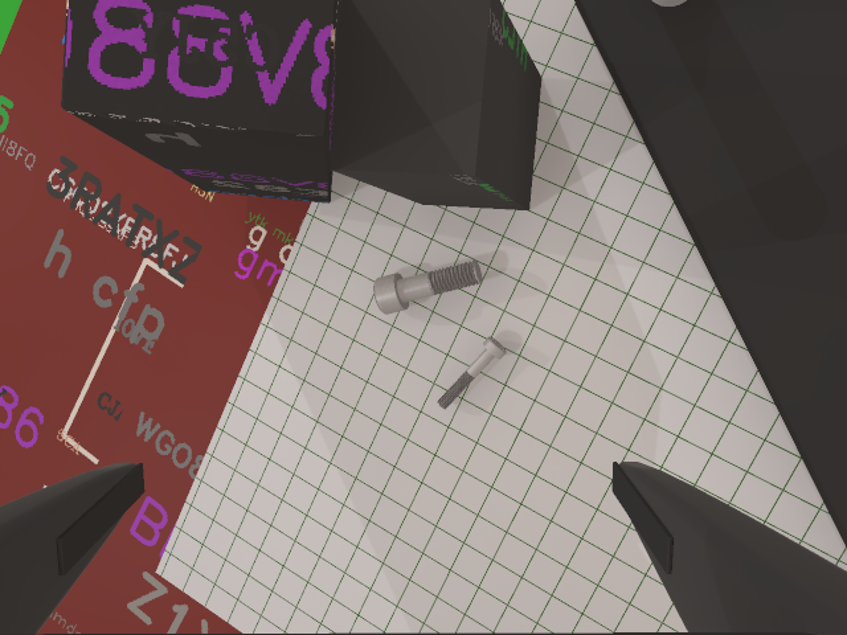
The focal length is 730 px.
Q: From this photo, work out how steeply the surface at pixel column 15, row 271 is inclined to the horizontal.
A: approx. 0°
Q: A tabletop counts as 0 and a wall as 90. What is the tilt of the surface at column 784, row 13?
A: approx. 0°
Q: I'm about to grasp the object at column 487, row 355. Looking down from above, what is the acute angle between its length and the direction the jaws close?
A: approx. 47°
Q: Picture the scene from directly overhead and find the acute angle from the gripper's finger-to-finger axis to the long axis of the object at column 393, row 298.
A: approx. 13°
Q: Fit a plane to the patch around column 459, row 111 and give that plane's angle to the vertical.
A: approx. 90°
